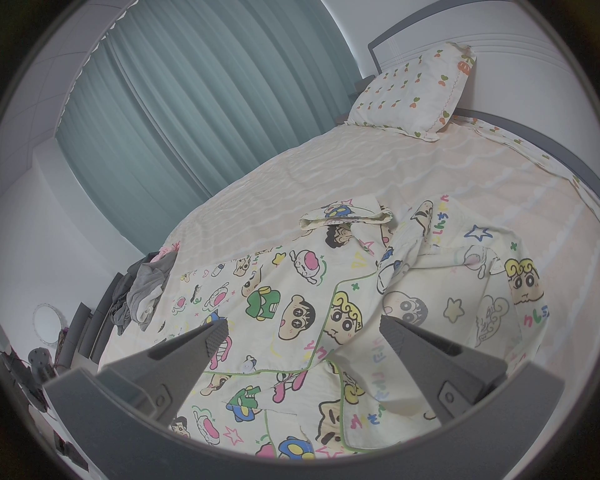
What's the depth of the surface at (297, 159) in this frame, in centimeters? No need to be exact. 71 cm.
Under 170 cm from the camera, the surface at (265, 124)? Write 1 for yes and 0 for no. 1
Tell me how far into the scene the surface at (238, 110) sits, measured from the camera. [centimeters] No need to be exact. The depth is 102 cm.
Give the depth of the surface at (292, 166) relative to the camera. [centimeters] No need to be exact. About 64 cm from the camera.
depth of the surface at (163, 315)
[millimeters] 325 mm or so.
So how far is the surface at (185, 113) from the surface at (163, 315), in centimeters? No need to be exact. Estimated: 152 cm.
